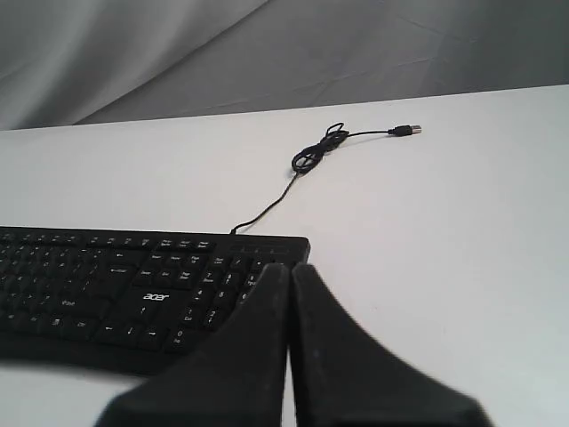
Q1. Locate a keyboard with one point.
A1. x=134, y=288

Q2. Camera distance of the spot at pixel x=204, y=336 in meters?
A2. 0.315

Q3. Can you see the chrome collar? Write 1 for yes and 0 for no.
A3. 0

